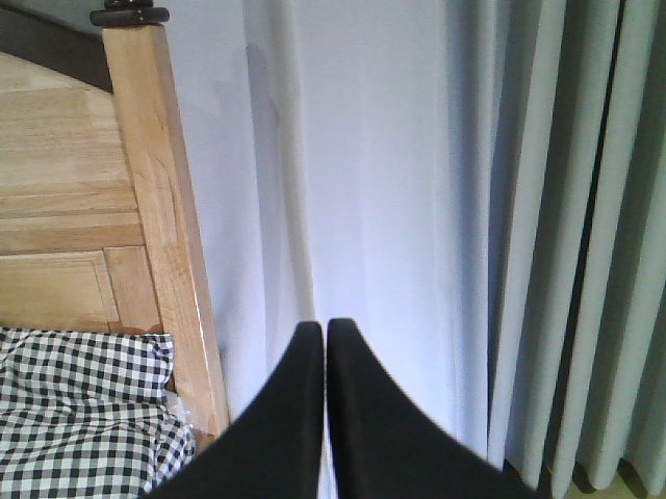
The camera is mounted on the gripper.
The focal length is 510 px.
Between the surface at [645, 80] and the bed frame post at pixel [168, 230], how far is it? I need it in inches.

31.6 inches

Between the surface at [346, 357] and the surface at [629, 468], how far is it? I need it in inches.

54.6 inches

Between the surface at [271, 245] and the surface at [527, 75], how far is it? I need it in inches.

19.3 inches

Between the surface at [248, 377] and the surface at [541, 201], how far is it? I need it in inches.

24.0 inches

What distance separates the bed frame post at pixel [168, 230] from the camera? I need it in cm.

72.0 centimeters

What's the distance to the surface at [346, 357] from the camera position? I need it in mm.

98 millimeters

